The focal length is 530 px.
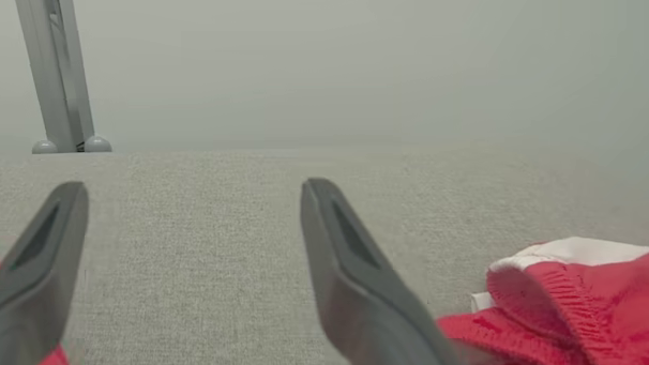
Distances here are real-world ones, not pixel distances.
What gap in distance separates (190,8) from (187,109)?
0.142 m

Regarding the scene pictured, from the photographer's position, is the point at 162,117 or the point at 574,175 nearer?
the point at 574,175

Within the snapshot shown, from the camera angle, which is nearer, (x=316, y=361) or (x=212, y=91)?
(x=316, y=361)

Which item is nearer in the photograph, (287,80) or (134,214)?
(134,214)

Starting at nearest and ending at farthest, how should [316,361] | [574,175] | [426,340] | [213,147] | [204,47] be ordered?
1. [426,340]
2. [316,361]
3. [574,175]
4. [204,47]
5. [213,147]

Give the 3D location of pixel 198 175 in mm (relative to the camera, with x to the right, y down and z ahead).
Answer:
(-99, -5, 410)

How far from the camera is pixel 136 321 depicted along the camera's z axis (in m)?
0.261

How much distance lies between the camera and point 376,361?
0.075 metres

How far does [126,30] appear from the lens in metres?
0.640

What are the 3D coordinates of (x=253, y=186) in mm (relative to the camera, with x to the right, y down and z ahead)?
(-53, 4, 395)

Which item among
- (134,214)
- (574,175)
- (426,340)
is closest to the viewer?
(426,340)

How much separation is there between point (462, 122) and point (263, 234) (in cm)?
48.5

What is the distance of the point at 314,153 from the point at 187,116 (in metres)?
0.316

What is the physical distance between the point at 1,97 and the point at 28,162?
1.072 feet

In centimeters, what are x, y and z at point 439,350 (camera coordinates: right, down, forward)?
(1.4, 2.2, 7.5)

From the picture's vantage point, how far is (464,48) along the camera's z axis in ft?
2.314

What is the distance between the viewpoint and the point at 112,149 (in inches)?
28.75

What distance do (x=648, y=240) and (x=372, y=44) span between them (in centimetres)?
39.1

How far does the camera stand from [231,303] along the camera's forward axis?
0.281 meters

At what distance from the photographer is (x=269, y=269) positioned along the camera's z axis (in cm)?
31.0

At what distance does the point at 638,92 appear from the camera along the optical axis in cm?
75.8

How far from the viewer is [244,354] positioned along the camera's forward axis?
0.254m

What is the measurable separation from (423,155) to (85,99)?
47.2 cm
